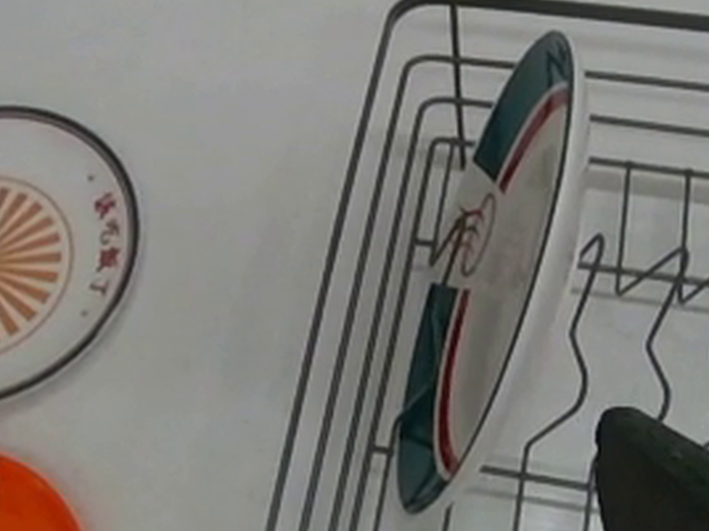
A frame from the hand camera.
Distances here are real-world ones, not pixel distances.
The spot at column 46, row 254 and the spot at column 252, row 519 are 184 millimeters apart.
The camera is separated from the spot at column 384, row 294 by 533 millimeters.
The z-distance from the camera to the spot at column 652, row 355 is 507 millimeters.
In this image, the depth of the spot at column 46, row 254 is roughly 556 millimeters.
As the crow flies, the spot at column 458, row 101 to the spot at column 665, row 405 is 182 millimeters.
The depth of the spot at column 458, row 101 is 539 millimeters.
Measured point to point, the spot at column 384, row 294 and the spot at column 101, row 381 are 150 millimeters apart.
Judging by eye, the spot at column 252, row 519 is 488 millimeters from the camera.
